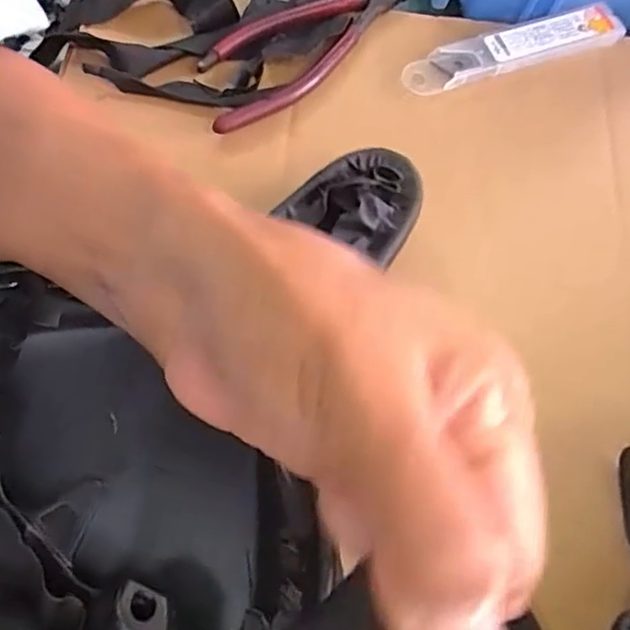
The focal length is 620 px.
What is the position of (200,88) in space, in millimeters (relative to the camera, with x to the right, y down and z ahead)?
(-64, -124, 324)

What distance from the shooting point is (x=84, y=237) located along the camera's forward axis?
0.577 feet

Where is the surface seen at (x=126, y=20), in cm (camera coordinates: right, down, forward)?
(-10.8, -16.8, 32.8)

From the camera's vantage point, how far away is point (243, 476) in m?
0.235

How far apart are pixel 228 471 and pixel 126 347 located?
0.060 m

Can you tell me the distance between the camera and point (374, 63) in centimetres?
34.7

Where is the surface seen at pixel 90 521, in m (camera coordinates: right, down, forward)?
(-0.081, 0.073, 0.218)

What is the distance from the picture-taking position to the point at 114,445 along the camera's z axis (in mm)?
229

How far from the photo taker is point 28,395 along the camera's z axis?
22.1cm

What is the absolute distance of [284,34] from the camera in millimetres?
337

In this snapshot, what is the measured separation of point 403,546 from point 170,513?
5.47 inches

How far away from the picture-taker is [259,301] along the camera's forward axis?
0.134m

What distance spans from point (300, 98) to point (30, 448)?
0.219m

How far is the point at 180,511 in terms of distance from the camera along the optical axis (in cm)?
22.8

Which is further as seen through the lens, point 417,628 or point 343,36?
point 343,36

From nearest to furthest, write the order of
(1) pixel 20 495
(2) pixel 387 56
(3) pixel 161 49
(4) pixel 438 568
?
(4) pixel 438 568 → (1) pixel 20 495 → (3) pixel 161 49 → (2) pixel 387 56

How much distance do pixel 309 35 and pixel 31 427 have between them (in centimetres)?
25.3

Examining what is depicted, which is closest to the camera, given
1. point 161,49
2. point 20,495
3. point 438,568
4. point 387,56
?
point 438,568

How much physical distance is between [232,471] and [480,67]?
253 mm

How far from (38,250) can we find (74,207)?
0.022 metres

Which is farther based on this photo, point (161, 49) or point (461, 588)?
point (161, 49)

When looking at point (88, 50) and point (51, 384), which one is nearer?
point (51, 384)

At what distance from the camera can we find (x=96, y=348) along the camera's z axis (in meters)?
0.229
